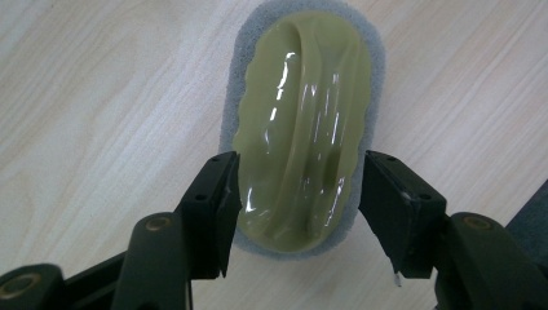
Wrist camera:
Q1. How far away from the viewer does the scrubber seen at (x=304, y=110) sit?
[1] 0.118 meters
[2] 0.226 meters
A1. [1]

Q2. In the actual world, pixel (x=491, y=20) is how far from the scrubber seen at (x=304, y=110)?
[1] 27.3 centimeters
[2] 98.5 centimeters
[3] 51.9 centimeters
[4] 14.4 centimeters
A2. [4]

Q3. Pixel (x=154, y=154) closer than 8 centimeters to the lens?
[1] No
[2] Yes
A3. [1]

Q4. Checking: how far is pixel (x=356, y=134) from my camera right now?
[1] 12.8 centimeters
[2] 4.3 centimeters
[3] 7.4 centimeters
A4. [1]

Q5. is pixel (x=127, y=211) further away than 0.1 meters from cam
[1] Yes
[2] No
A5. [1]

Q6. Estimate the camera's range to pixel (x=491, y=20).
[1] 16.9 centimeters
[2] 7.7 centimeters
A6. [1]

